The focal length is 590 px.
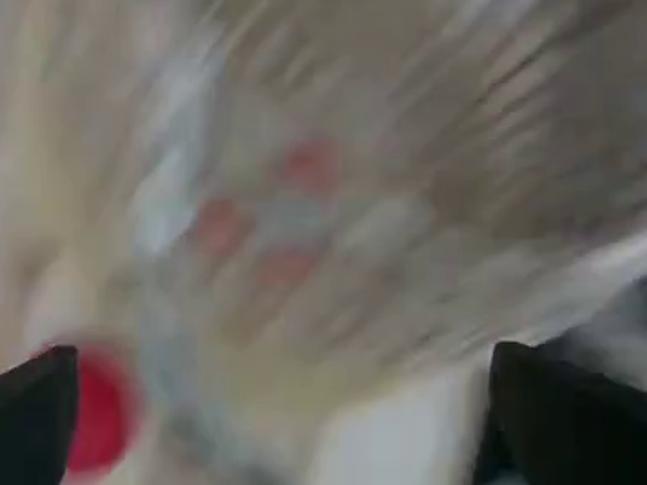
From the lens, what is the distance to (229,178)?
0.36 m

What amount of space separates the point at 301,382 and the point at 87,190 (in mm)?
174

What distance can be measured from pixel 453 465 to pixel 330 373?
117mm

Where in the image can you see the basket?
(464, 154)

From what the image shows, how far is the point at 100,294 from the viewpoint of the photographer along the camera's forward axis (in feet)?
1.05

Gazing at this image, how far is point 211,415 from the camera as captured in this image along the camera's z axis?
34.5 cm

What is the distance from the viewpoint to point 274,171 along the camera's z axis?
0.37 metres

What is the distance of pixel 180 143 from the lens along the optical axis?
1.165 feet

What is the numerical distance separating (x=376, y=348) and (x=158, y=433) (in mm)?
143

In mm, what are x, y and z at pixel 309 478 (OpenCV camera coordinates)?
(-10, 150, 368)

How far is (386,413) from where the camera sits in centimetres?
40.0

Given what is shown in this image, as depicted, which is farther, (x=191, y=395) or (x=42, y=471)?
(x=191, y=395)

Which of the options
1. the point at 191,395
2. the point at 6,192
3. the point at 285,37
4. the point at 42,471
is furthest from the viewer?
the point at 285,37

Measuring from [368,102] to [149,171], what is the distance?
0.15 metres

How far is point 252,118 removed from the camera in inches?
14.77

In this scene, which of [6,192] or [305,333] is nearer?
[6,192]

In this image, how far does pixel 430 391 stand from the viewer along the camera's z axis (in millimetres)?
412

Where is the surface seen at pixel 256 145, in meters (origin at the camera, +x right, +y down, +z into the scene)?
(-0.043, -0.061, 0.372)
